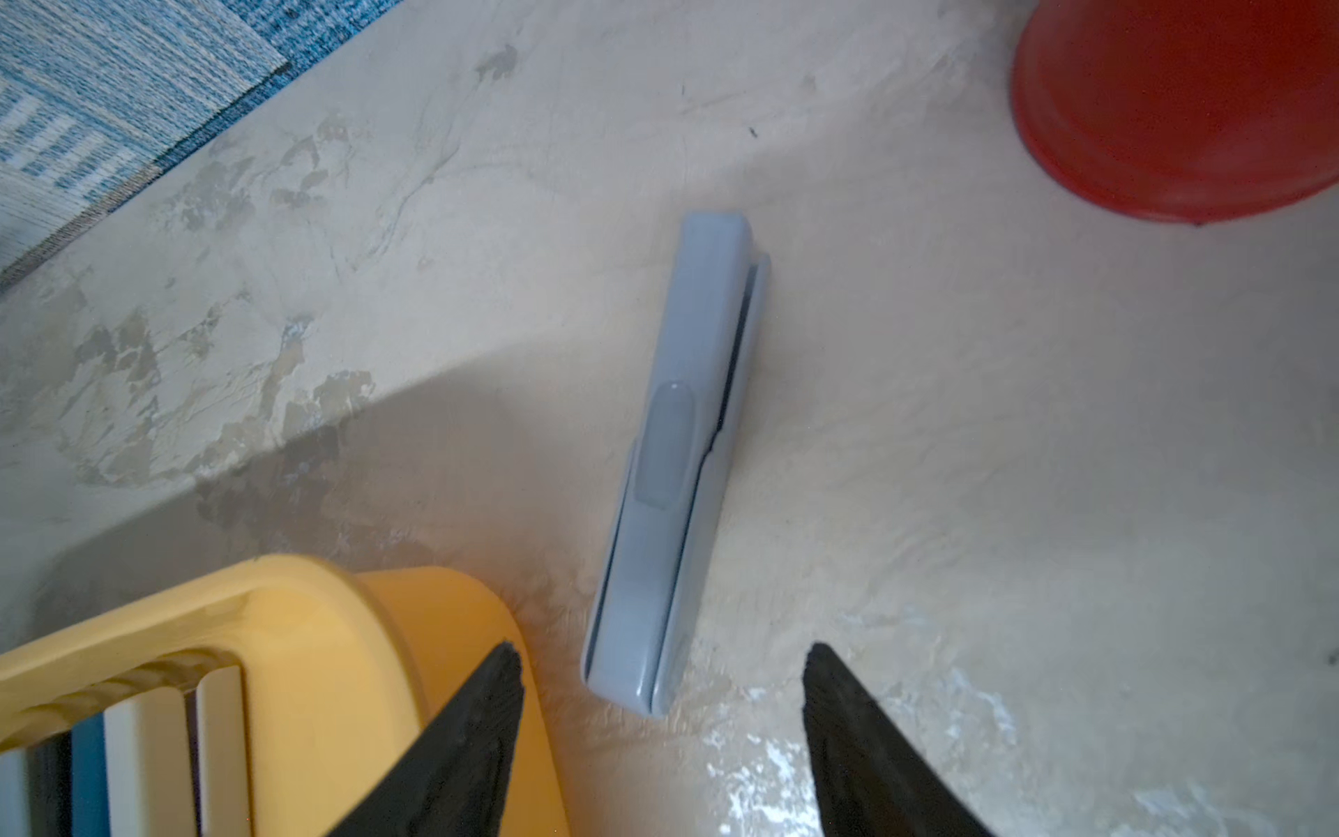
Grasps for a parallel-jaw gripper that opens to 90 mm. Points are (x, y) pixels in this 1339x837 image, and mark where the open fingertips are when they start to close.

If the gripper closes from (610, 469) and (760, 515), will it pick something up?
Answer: Yes

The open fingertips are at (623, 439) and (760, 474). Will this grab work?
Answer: Yes

